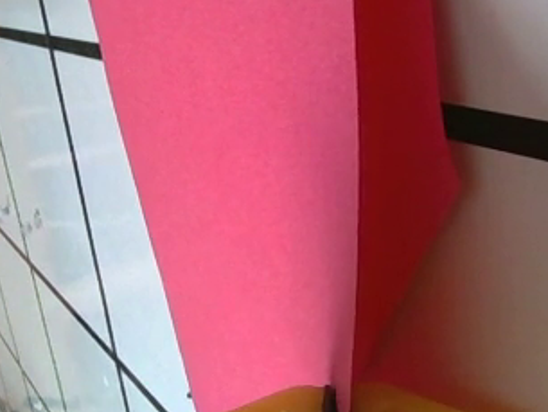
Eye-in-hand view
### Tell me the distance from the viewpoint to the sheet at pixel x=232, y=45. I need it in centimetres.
about 10.4 cm

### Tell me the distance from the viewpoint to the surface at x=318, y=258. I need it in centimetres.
about 10.1 cm

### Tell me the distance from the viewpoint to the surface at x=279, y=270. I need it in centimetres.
about 11.3 cm

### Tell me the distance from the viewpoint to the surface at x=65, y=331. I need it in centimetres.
about 28.7 cm

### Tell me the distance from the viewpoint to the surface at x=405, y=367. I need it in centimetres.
about 9.6 cm

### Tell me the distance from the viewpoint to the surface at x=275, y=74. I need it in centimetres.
about 9.6 cm

